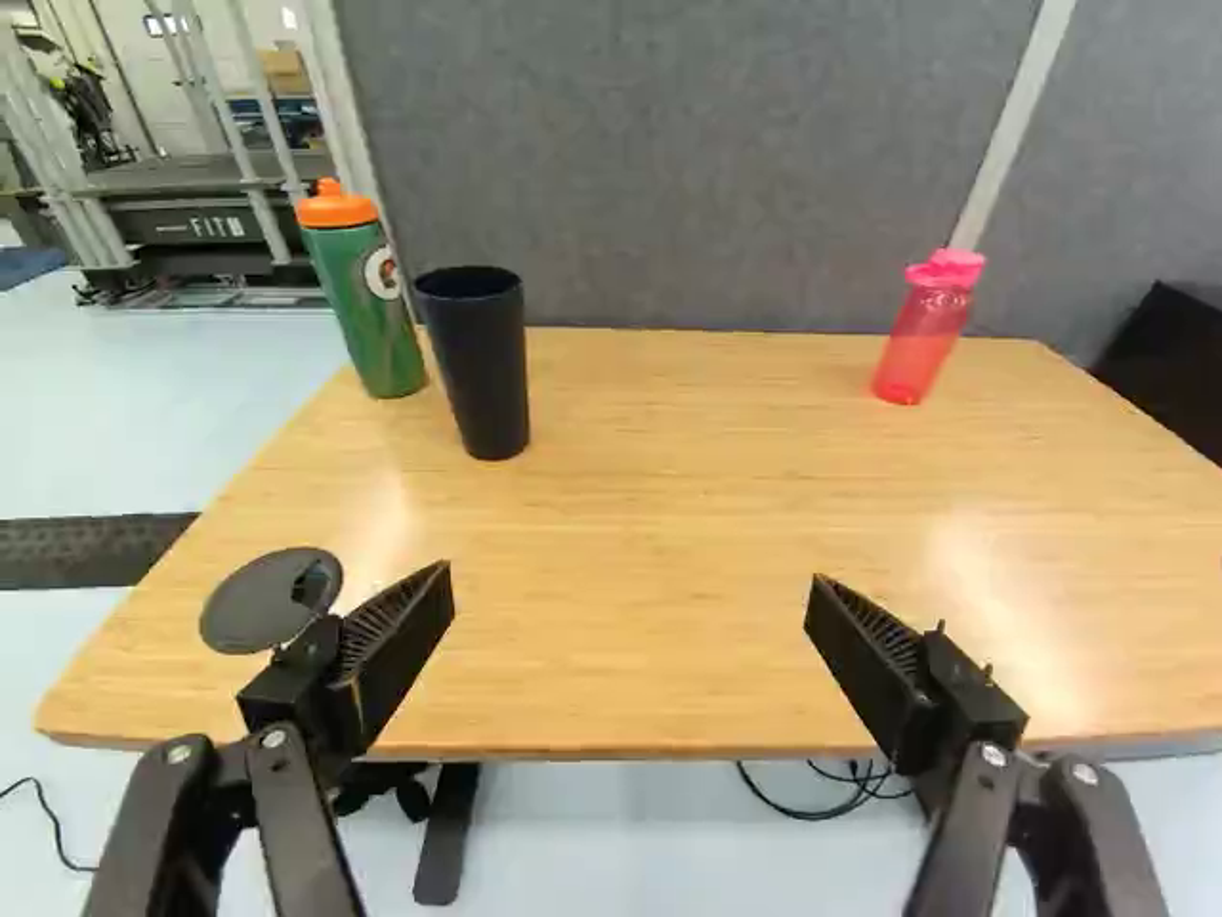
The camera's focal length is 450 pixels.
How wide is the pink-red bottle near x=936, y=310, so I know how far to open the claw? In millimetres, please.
67 mm
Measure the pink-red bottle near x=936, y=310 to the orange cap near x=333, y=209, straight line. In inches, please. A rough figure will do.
25 in
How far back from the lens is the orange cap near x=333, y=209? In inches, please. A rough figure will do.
Maybe 17 in.
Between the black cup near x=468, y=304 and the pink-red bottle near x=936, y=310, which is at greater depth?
Looks like the pink-red bottle.
